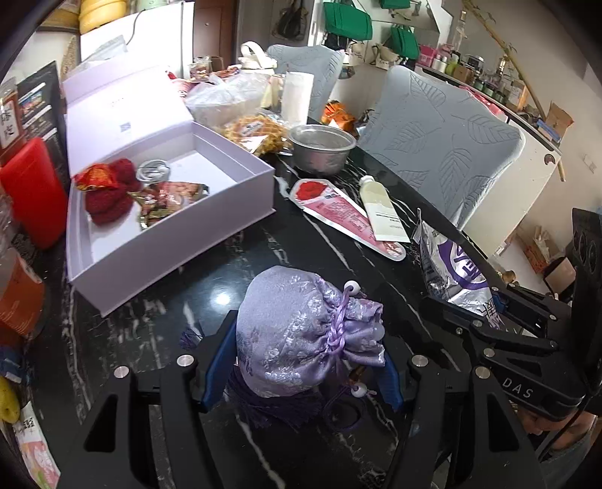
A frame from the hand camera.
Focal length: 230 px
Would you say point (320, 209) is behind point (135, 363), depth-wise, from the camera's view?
Yes.
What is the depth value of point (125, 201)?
0.223 metres.
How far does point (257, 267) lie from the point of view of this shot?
0.214 metres.
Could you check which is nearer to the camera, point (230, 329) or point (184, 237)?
Point (230, 329).
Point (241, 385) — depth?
0.146 metres.
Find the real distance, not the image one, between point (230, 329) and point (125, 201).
0.249 metres.
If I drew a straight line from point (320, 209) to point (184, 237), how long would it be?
0.151 metres.
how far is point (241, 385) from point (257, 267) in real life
0.108 metres.
